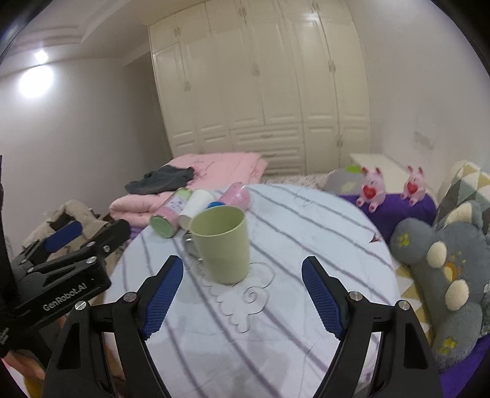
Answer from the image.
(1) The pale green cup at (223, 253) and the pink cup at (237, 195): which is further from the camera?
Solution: pink cup
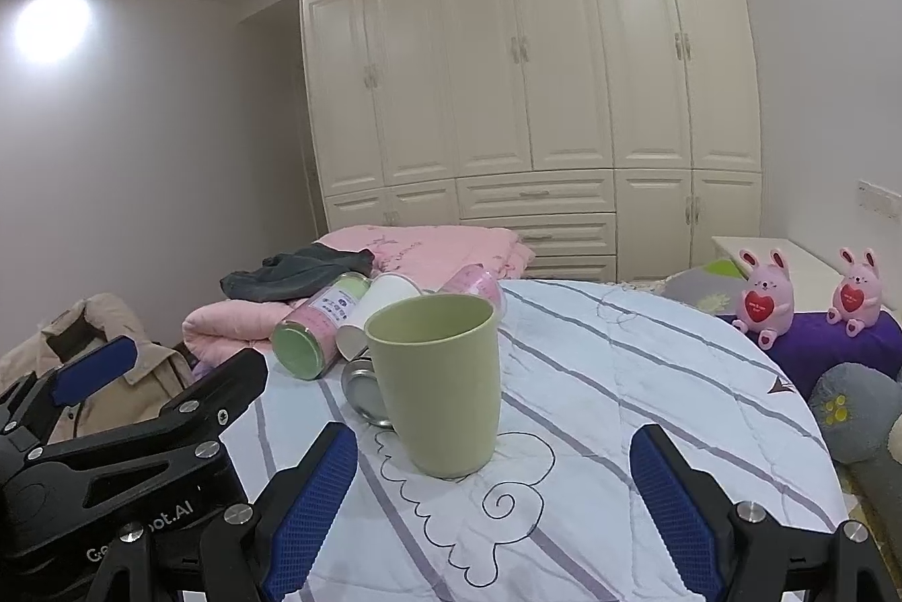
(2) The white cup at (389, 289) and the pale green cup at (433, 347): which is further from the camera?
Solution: white cup
